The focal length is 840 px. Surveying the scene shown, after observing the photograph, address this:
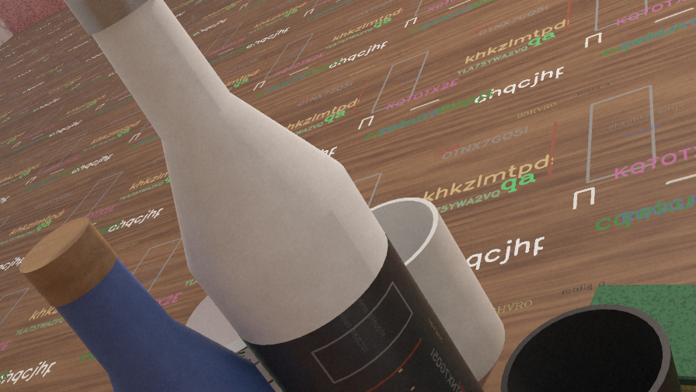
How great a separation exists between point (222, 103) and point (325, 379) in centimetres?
11.8

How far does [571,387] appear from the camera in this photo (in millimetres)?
384

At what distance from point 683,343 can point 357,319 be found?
0.165 metres

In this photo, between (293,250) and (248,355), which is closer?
(293,250)

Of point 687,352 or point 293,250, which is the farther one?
point 687,352

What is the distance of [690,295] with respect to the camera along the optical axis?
1.362 feet

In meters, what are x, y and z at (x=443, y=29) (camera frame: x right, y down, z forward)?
(0.111, -0.192, 0.979)

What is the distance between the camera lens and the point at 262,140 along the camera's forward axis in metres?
0.319

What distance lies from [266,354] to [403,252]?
19.9 cm

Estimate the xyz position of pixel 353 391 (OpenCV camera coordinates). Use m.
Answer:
(0.002, 0.080, 0.344)

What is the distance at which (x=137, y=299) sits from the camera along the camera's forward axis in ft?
1.034

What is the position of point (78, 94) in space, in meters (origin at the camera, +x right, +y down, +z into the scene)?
(-0.573, -0.216, 1.798)

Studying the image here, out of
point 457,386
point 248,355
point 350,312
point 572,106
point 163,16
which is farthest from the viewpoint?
point 572,106

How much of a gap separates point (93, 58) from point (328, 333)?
1889 mm

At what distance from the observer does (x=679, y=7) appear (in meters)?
0.727

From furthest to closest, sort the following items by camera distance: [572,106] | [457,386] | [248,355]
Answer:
[572,106] > [248,355] > [457,386]

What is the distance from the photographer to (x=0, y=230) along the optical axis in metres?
1.255

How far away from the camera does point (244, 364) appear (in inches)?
13.59

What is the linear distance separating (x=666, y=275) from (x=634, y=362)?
0.397ft

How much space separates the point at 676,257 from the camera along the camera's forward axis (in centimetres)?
48.3

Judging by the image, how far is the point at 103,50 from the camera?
0.304 meters

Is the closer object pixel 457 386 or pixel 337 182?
pixel 337 182

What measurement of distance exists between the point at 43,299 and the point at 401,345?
0.697 meters
